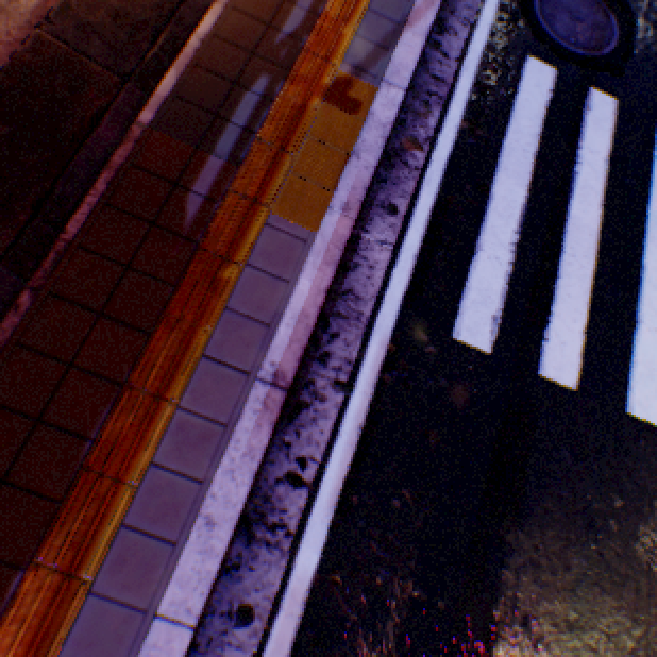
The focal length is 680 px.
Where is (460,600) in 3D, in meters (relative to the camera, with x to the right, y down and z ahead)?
(0.88, 1.71, 4.72)

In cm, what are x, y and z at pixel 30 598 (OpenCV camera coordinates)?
(-152, 134, 400)

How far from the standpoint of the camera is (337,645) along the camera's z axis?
448 cm

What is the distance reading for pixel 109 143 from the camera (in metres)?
4.79

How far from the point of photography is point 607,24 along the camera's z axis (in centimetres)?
679

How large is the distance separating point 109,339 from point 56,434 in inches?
23.9

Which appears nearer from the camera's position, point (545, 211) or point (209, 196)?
point (209, 196)

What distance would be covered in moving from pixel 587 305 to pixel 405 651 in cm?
294

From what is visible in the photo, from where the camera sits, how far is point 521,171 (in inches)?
232

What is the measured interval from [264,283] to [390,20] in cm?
283

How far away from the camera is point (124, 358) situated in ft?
14.5

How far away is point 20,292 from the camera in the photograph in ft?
14.5

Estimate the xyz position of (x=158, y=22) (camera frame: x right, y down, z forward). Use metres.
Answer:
(-1.32, -2.39, 5.09)

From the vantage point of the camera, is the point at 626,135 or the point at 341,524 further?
the point at 626,135

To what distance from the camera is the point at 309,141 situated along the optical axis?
519 centimetres

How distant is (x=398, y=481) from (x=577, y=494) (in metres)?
1.38

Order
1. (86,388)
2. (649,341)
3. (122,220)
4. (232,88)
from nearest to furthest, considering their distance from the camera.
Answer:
(86,388)
(122,220)
(232,88)
(649,341)

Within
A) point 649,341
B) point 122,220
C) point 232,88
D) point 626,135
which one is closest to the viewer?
point 122,220

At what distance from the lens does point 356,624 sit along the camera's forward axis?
454 cm

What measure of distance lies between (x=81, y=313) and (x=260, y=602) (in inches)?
80.6

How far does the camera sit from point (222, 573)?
4424 mm

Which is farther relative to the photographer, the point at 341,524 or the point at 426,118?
the point at 426,118

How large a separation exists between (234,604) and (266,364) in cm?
138
